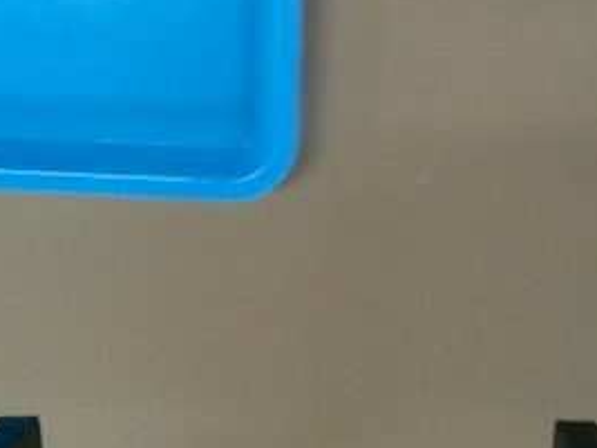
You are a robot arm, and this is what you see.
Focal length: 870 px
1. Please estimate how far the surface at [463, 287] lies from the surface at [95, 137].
9.8 in.
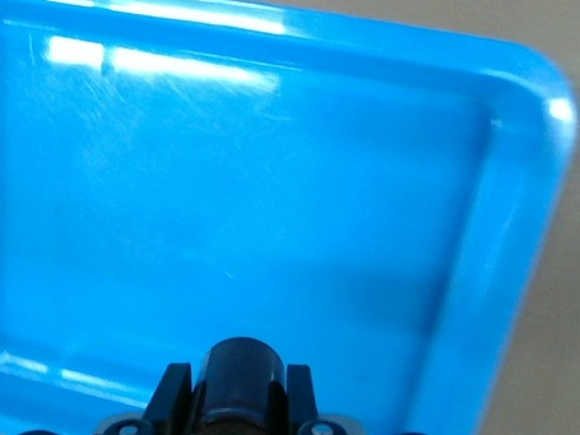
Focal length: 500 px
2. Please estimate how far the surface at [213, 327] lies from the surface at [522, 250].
6.6 in.
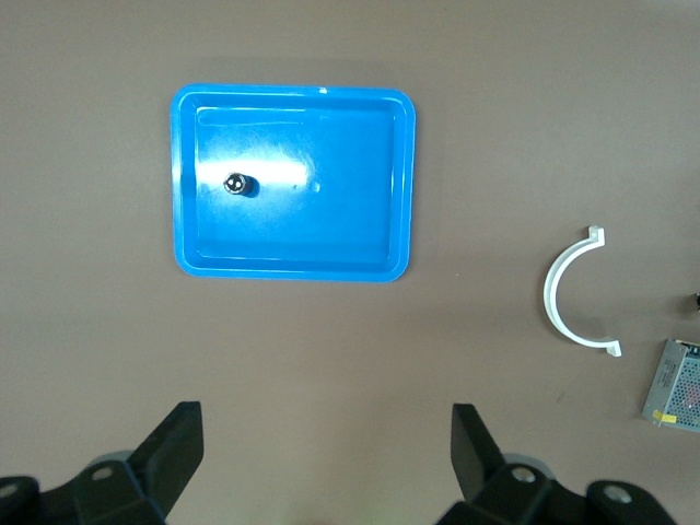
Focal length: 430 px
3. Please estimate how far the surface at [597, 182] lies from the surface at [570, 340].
9.5 in.
